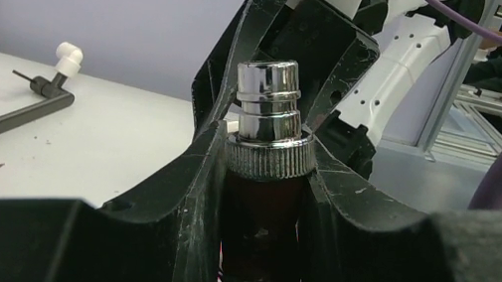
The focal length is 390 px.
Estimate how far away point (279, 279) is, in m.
0.108
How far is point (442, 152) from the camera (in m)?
0.879
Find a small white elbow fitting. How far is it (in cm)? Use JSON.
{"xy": [71, 56], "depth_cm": 71.0}
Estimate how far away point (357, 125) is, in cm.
52.1
